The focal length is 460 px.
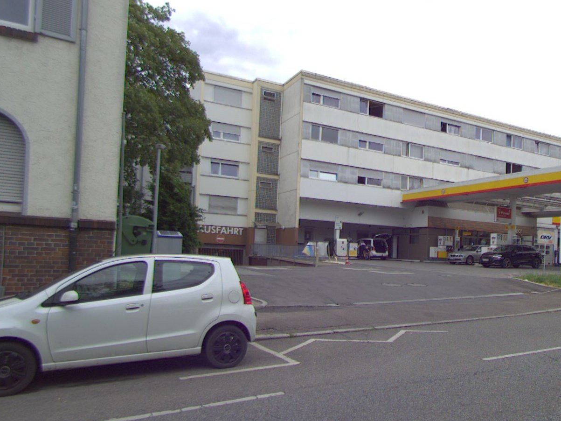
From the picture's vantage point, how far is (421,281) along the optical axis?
1505cm

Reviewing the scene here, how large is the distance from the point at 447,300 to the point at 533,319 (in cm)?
284

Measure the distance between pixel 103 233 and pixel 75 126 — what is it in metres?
1.95

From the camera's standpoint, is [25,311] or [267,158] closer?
[25,311]

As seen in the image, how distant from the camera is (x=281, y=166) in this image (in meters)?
36.1

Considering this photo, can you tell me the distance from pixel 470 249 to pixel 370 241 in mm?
7893

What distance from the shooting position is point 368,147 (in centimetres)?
3625

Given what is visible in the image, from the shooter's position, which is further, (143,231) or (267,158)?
(267,158)

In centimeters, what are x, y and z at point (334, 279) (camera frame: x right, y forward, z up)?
(169, 1419, -208)

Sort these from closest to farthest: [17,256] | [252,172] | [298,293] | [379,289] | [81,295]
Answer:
[81,295] → [17,256] → [298,293] → [379,289] → [252,172]

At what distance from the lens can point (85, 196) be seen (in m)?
9.33

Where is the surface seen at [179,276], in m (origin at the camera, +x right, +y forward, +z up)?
(-1.52, 7.34, -0.98)

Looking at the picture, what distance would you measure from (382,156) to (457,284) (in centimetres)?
2324

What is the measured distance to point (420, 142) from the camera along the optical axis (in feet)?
126

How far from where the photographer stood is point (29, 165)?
903 centimetres

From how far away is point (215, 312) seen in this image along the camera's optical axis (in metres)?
6.03

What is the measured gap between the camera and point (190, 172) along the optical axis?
35.4 m

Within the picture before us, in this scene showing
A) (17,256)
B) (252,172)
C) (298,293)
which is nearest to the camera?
(17,256)

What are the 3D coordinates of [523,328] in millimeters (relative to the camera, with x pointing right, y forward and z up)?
(4604, 8072, -2145)

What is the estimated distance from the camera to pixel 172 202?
27868 mm

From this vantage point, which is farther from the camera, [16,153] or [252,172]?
[252,172]

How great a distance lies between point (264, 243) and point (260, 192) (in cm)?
515

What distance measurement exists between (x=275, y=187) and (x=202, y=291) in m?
30.8
